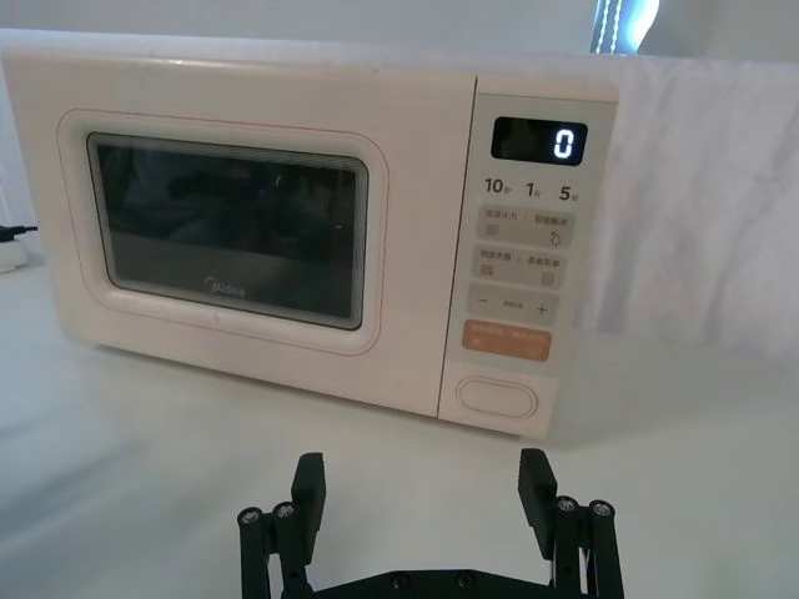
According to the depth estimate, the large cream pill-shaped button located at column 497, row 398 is 35.0 centimeters from the camera.
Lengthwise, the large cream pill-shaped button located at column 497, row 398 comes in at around 5.6 centimeters.
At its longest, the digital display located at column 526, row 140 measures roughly 5.1 centimeters.
